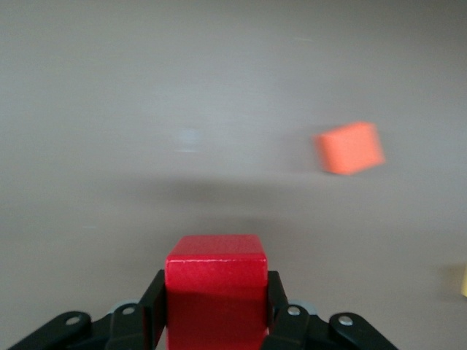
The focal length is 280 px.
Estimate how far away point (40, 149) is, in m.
0.35
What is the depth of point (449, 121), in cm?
37.0
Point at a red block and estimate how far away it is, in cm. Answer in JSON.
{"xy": [216, 273], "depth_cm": 13.7}
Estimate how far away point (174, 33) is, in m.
0.34
